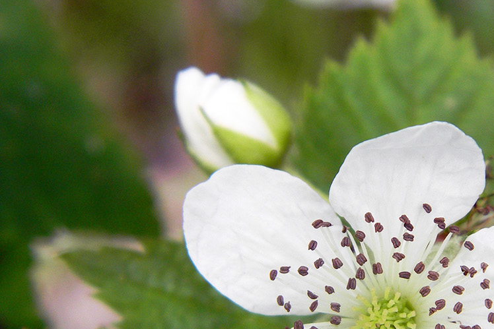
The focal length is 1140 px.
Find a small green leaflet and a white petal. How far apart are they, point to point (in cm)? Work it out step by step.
Small green leaflet: at (426, 94), depth ≈ 9.8 cm
White petal: at (257, 235), depth ≈ 7.8 cm
Difference across the image ≈ 1.8 cm
Depth difference = 9.8 - 7.8 = 2.0 cm
Straight-line distance = sqrt(difference across the image^2 + depth difference^2) = sqrt(1.8^2 + 2.0^2) = 2.7 cm
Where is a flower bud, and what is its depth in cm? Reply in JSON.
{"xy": [229, 121], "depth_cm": 8.5}
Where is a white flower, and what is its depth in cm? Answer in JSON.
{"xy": [383, 316], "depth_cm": 8.2}
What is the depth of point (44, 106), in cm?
11.4
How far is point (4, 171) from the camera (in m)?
0.110
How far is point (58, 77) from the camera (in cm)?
11.5
